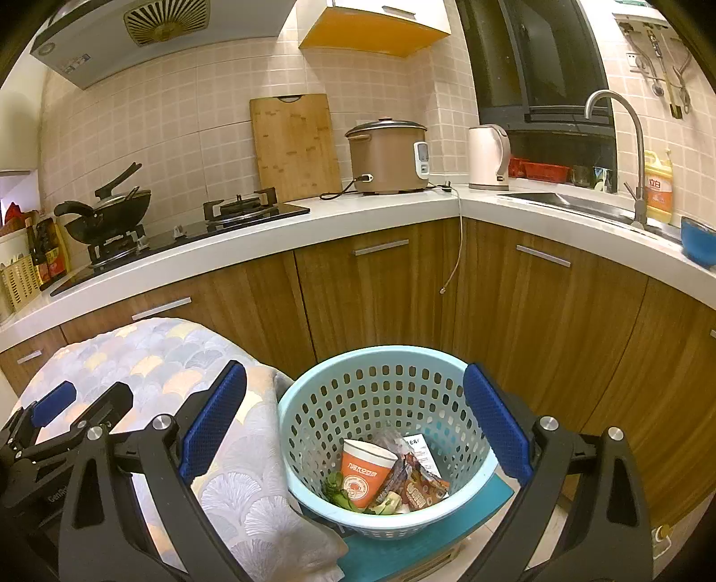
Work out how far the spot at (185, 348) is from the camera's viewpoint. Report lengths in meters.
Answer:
Roughly 0.336 m from the viewpoint.
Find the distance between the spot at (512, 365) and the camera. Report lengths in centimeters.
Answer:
That's 63.8 cm.
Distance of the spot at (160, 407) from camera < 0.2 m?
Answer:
no
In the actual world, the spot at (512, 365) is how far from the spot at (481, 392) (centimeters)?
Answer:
Approximately 67.9 cm.
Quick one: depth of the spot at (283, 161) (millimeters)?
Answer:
About 918 mm.
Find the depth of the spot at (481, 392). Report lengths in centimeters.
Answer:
Close to 9.2 cm.
